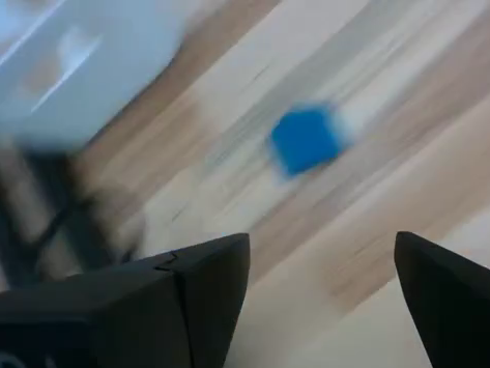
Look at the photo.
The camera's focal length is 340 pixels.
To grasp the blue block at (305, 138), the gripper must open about 3.8 centimeters.
